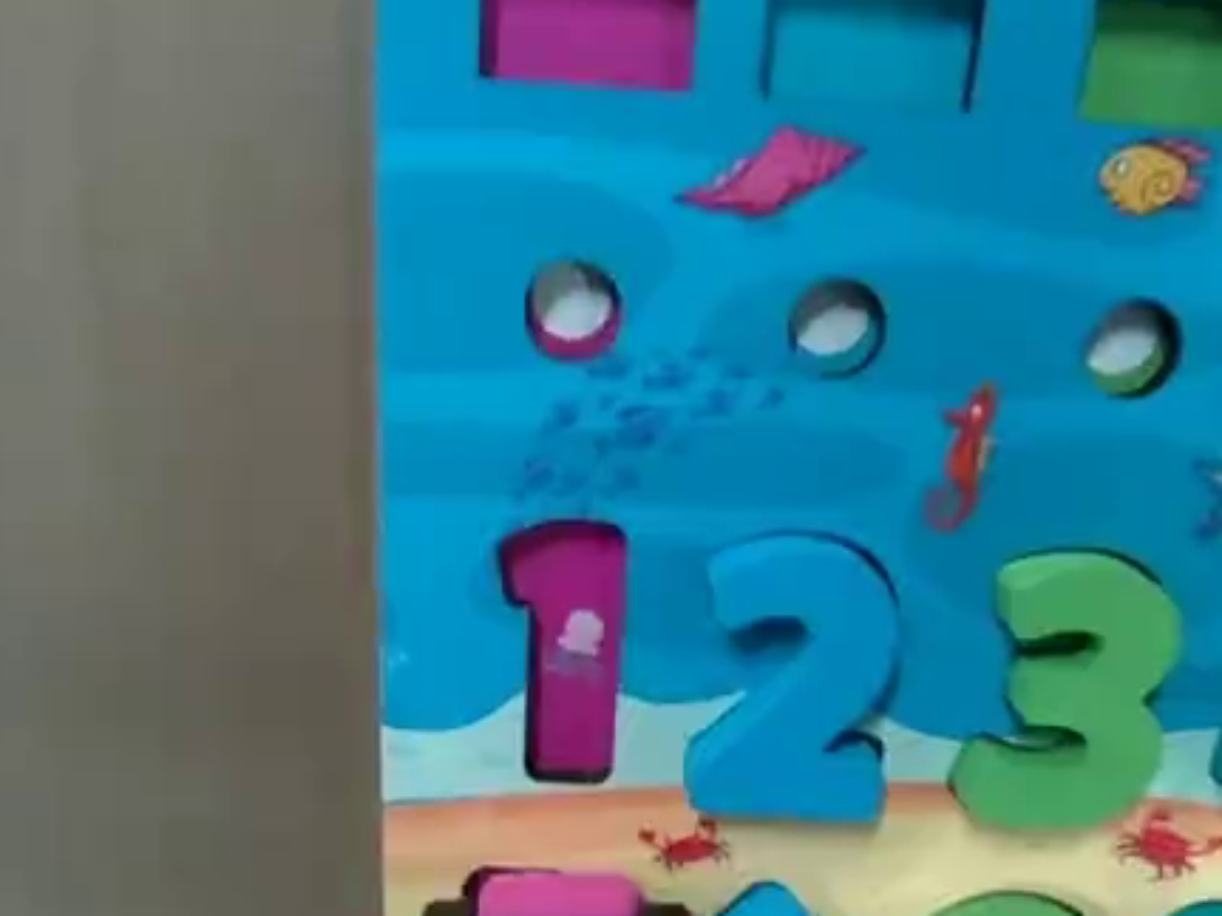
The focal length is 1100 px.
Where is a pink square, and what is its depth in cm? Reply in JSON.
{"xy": [568, 15], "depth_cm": 12.4}
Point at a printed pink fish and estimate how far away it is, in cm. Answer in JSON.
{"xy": [795, 163], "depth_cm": 12.9}
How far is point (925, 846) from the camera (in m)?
0.16
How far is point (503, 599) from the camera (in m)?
0.15
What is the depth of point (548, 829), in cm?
15.7
